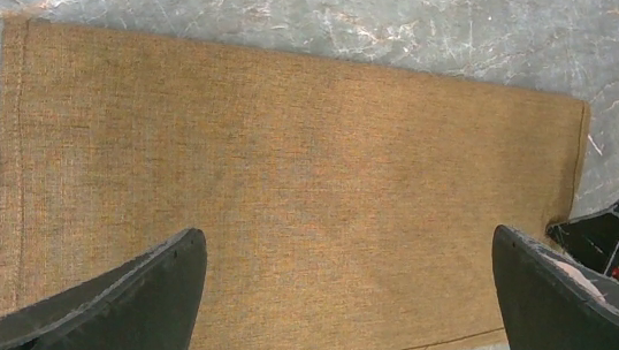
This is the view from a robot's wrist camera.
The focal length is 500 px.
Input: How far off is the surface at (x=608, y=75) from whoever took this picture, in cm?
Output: around 50.0 cm
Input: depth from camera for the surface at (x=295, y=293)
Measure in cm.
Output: around 36.5 cm
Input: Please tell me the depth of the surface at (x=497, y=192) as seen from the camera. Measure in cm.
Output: around 44.4 cm
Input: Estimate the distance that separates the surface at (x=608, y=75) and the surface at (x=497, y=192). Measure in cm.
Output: around 19.7 cm
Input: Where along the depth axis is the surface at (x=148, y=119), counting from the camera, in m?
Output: around 0.317 m
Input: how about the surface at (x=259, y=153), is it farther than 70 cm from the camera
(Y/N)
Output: N
